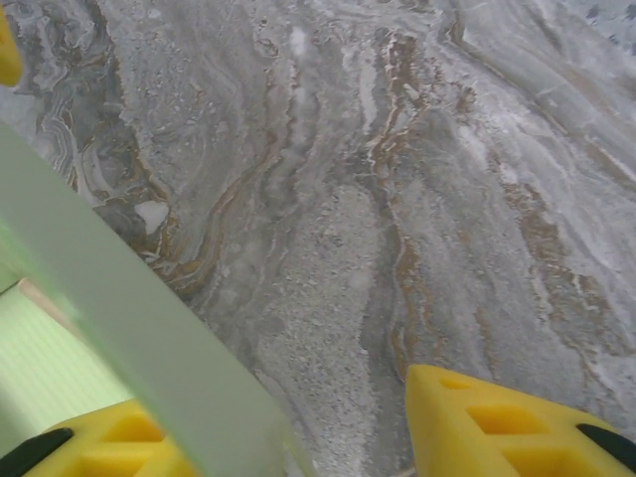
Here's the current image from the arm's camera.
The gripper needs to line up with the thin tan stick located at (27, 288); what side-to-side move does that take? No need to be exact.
Left by 6 in
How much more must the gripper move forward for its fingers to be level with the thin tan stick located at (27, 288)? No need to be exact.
4 in
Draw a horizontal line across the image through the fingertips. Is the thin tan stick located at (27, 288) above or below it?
Above
